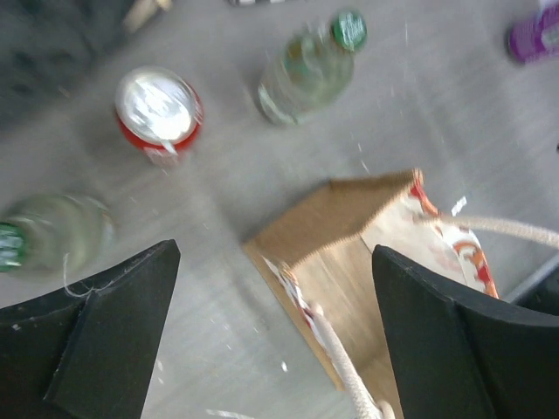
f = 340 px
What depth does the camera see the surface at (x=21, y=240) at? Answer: 18.6 cm
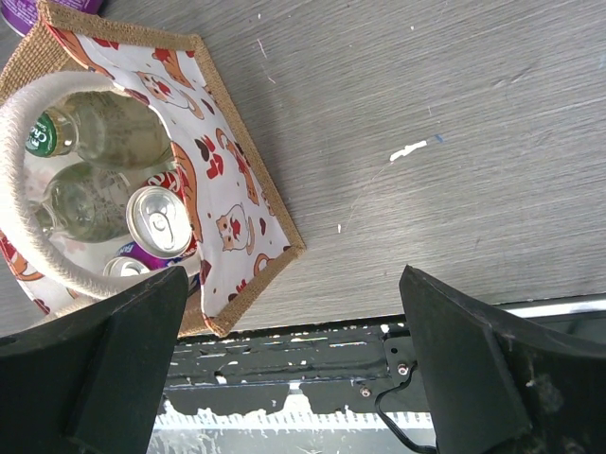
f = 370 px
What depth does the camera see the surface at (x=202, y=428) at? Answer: 48.6 cm
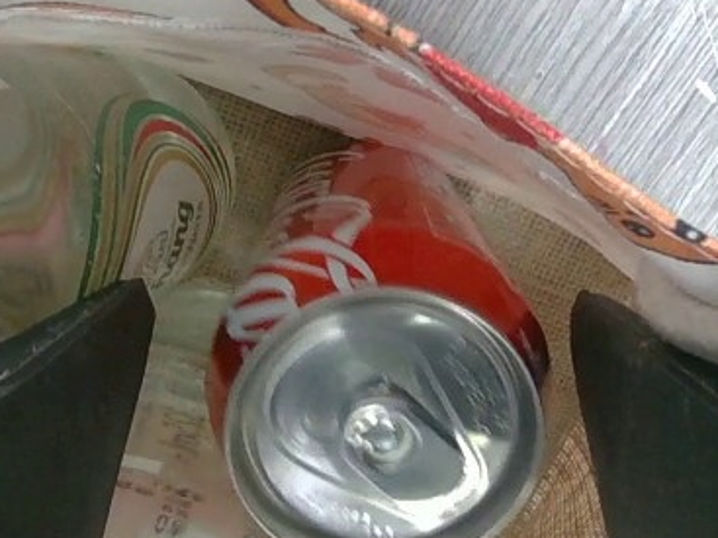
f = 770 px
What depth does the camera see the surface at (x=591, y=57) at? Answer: 22.3 cm
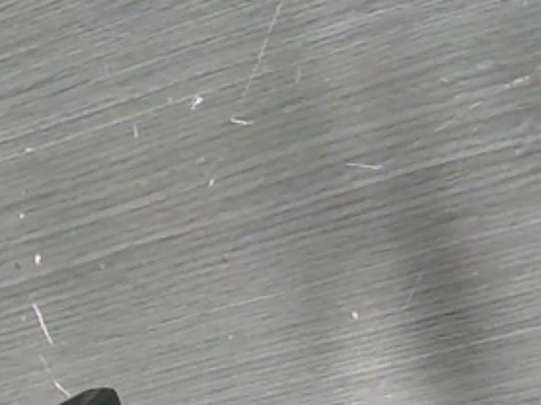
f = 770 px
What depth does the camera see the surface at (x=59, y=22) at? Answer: 30.3 cm
